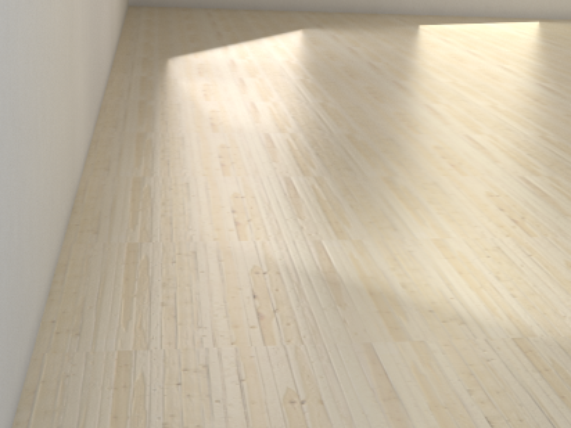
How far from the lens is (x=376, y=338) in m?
2.87

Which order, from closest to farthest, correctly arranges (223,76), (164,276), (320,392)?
(320,392)
(164,276)
(223,76)

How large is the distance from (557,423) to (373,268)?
1103 millimetres

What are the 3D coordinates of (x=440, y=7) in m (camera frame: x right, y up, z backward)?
(1.54, 2.07, -12.19)

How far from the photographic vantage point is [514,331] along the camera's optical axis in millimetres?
2922

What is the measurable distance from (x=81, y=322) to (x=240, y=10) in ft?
30.1

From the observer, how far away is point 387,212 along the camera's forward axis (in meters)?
4.06

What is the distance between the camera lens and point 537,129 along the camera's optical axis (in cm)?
572

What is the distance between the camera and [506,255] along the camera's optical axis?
141 inches

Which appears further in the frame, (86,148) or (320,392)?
(86,148)

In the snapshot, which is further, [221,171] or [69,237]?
[221,171]

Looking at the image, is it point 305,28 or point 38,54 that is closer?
point 38,54

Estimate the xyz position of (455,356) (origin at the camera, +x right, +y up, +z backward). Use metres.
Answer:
(0.38, -0.32, -2.76)

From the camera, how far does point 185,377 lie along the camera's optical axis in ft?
8.64

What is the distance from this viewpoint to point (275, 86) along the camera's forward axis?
6.87 m

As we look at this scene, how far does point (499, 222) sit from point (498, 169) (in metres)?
0.86

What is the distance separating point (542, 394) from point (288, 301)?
0.81 m

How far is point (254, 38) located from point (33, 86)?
6.76 meters

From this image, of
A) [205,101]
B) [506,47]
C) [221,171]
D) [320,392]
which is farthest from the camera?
[506,47]

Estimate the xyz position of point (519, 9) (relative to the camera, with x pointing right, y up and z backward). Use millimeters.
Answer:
(2368, 2088, -12272)

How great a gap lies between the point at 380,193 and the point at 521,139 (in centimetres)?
136

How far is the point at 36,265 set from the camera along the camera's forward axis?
284 cm

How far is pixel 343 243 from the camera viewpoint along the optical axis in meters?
3.68
